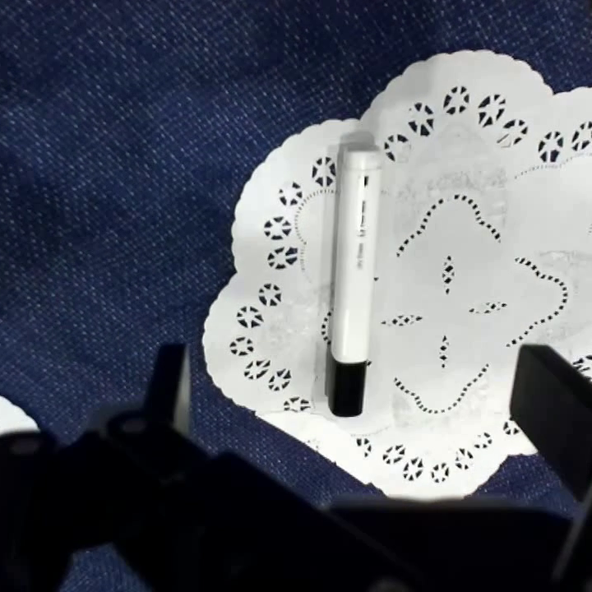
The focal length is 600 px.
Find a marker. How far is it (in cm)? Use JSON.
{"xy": [360, 157], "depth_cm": 27.9}
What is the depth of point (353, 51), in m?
0.260
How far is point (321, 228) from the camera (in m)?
0.296
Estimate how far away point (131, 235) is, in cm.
28.6
